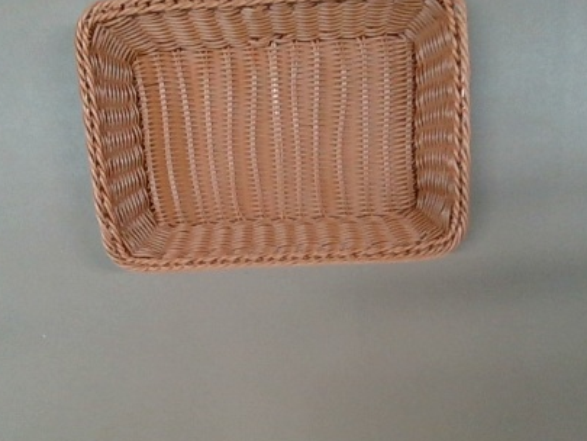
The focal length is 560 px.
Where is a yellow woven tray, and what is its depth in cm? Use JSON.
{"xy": [273, 125], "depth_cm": 56.4}
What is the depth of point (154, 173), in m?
0.58
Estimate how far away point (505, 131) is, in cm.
56.2
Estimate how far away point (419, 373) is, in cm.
61.9
